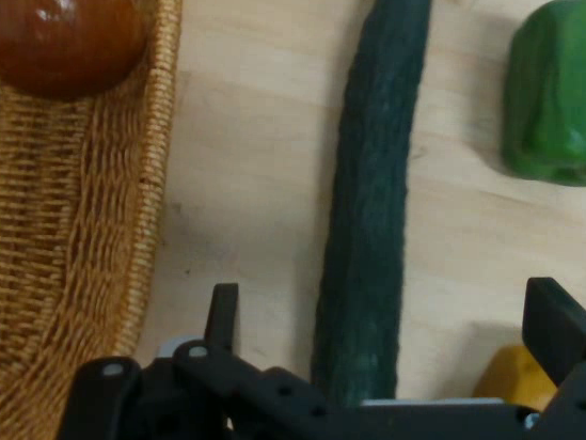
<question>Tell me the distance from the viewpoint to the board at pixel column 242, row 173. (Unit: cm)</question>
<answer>I'd estimate 32.3 centimeters.</answer>
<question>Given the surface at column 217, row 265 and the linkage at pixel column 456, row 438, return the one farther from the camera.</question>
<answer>The surface at column 217, row 265, by depth.</answer>
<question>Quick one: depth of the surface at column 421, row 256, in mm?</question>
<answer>Around 326 millimeters.</answer>
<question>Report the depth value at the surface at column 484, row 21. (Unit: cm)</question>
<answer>The camera is 35.4 centimeters from the surface at column 484, row 21.</answer>
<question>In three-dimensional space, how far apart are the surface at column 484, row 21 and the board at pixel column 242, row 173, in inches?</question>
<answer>My estimate is 6.1 inches.</answer>
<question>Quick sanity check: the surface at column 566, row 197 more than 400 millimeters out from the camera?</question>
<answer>No.</answer>
